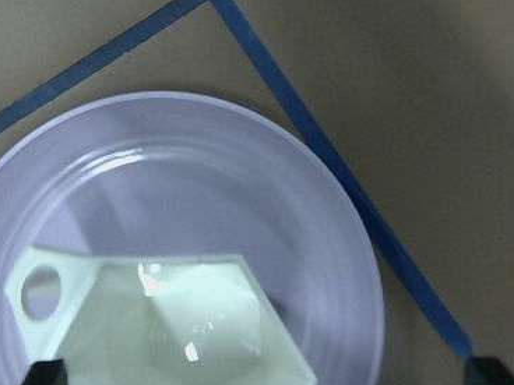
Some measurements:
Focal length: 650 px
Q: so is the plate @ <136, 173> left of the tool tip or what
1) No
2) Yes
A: 2
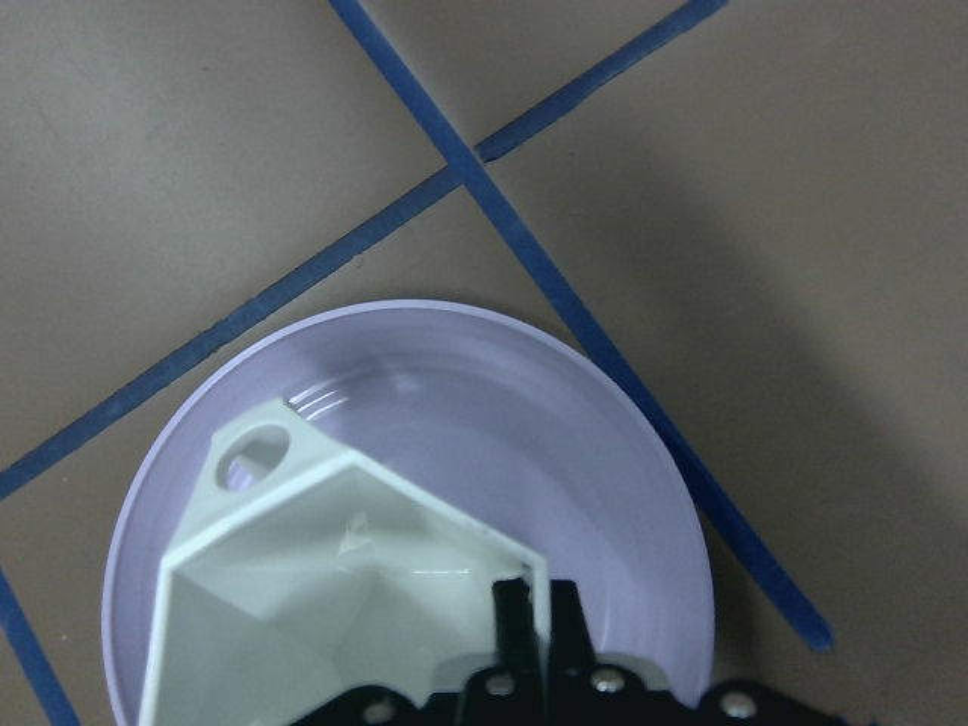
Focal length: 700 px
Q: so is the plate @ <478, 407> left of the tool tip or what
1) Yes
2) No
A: 1
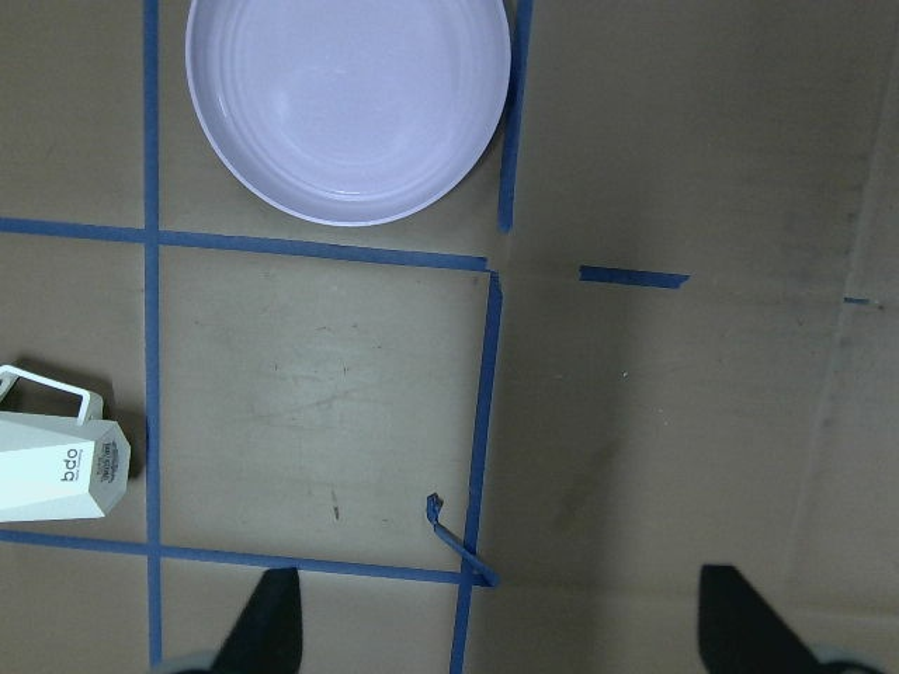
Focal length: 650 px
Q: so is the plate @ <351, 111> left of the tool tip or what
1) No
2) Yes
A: 2
